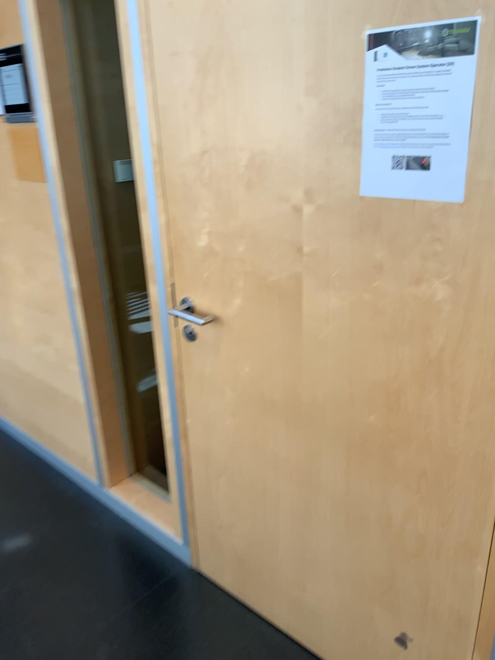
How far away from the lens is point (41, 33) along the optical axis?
1.72 m

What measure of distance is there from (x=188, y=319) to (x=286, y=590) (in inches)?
35.0

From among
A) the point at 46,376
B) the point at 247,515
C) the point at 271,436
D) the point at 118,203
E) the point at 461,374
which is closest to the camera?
the point at 461,374

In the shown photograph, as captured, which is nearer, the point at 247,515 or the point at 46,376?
the point at 247,515

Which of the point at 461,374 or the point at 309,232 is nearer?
the point at 461,374

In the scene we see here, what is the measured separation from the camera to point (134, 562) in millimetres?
2068

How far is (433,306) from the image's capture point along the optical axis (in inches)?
42.6

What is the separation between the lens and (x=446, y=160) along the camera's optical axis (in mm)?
973

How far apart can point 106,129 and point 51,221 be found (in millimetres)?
383

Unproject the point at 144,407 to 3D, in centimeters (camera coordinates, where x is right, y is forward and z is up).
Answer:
(-44, 240, -37)

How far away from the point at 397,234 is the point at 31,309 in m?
1.93

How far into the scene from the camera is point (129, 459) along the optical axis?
2443 mm

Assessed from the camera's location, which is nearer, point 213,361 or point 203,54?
point 203,54

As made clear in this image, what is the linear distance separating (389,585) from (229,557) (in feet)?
2.17

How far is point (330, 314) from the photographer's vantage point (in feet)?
4.15

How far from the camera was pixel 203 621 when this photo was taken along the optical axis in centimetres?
181

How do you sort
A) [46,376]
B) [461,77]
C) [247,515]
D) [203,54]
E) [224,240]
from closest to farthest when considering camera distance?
1. [461,77]
2. [203,54]
3. [224,240]
4. [247,515]
5. [46,376]

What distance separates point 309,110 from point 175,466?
1.27 metres

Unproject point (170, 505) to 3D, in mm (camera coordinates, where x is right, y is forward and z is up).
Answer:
(-305, 2205, -731)

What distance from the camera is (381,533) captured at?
136cm

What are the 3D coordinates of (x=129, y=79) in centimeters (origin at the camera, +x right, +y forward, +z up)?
(-31, 148, 65)

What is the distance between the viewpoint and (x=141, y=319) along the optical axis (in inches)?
91.6

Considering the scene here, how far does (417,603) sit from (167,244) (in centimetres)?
115
